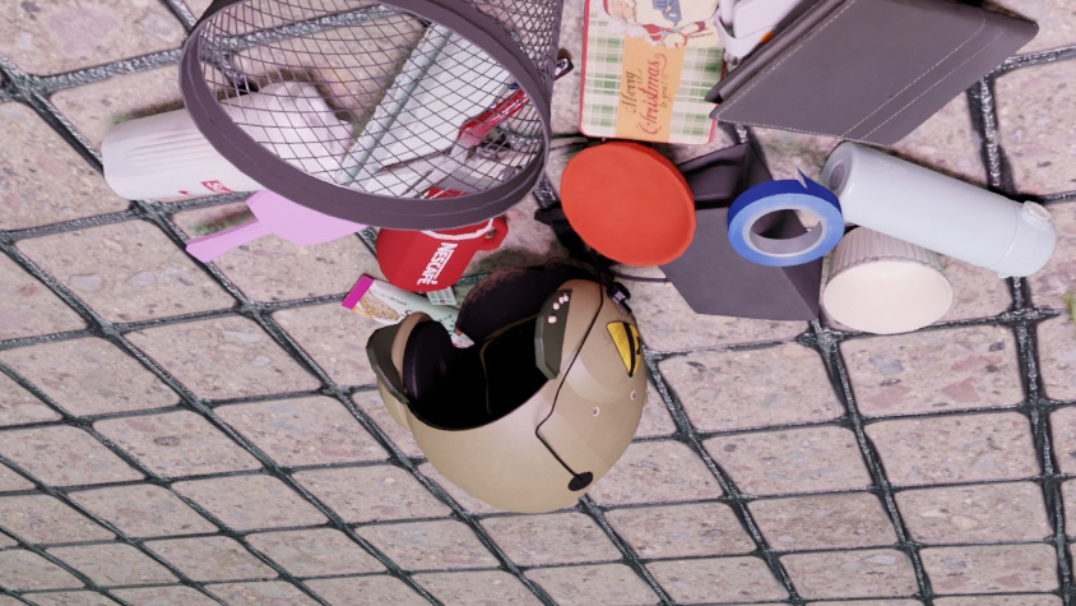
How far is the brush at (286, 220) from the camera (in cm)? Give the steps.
Opposite edges: (189, 252), (363, 225)
Real size across the view ~ 16.8 cm
Size in the image = sqrt((363 - 189)**2 + (252 - 225)**2) = 176 px
Focal length ~ 1170 px
Distance from the camera = focal length * real size / size in the image = 1170 * 16.8 / 176 = 111.7 cm
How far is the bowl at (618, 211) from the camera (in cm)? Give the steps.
Opposite edges: (560, 203), (694, 204)
Real size across the view ~ 11.3 cm
Size in the image = sqrt((694 - 560)**2 + (204 - 203)**2) = 134 px
Distance from the camera = focal length * real size / size in the image = 1170 * 11.3 / 134 = 98.7 cm
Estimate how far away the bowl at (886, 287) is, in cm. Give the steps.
Opposite edges: (820, 290), (952, 290)
Real size across the view ~ 12.3 cm
Size in the image = 952 - 820 = 132 px
Distance from the camera = focal length * real size / size in the image = 1170 * 12.3 / 132 = 109.0 cm
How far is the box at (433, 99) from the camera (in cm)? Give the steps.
Opposite edges: (469, 40), (369, 193)
Real size across the view ~ 14.8 cm
Size in the image = sqrt((469 - 369)**2 + (193 - 40)**2) = 183 px
Distance from the camera = focal length * real size / size in the image = 1170 * 14.8 / 183 = 94.6 cm
